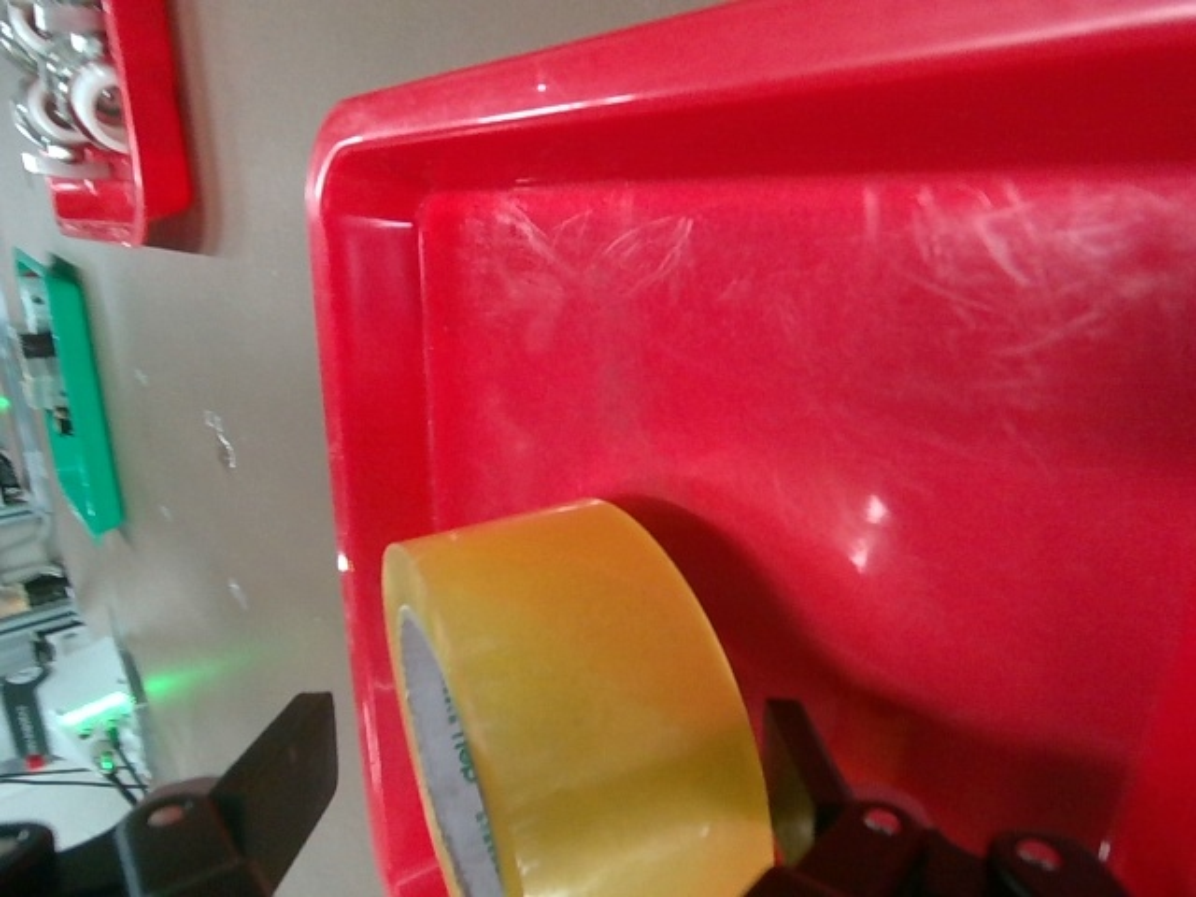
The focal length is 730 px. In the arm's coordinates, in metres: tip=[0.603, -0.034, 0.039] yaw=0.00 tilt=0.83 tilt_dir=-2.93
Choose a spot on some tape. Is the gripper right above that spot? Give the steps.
Tape: at (583, 746)
Spot straight below the gripper: (672, 648)
Offset right in the image: about 0.030 m (measured parallel to the ground, though from here the point appears left of the landing spot)
Offset up in the image: about 0.018 m (measured parallel to the ground, though from here the point appears below the landing spot)
Image right, in the arm's axes = (cos(yaw), sin(yaw)) = (cos(0.00), sin(0.00)) = (1.000, 0.000)
Image up, in the arm's axes = (-sin(yaw), cos(yaw)) = (0.000, 1.000)
Move = offset right * image right + offset up * image up = 0.030 * (1.000, 0.000) + 0.018 * (0.000, 1.000) = (0.030, 0.018) m
Goal = tip + move = (0.603, -0.034) + (0.030, 0.018) = (0.633, -0.016) m
Length of the move = sqrt(0.030^2 + 0.018^2) = 0.035 m
Lined up (within 0.02 m)? 0.035 >= 0.02, so no
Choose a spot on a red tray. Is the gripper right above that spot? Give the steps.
Red tray: at (819, 284)
Spot straight below the gripper: (672, 648)
Offset right in the image: about 0.036 m
Offset up in the image: about 0.095 m
Image right, in the arm's axes = (cos(yaw), sin(yaw)) = (cos(0.00), sin(0.00)) = (1.000, 0.000)
Image up, in the arm's axes = (-sin(yaw), cos(yaw)) = (0.000, 1.000)
Move = offset right * image right + offset up * image up = 0.036 * (1.000, 0.000) + 0.095 * (0.000, 1.000) = (0.036, 0.095) m
Goal = tip + move = (0.603, -0.034) + (0.036, 0.095) = (0.639, 0.061) m
Length of the move = sqrt(0.036^2 + 0.095^2) = 0.102 m
Lined up (within 0.02 m)? 0.102 >= 0.02, so no
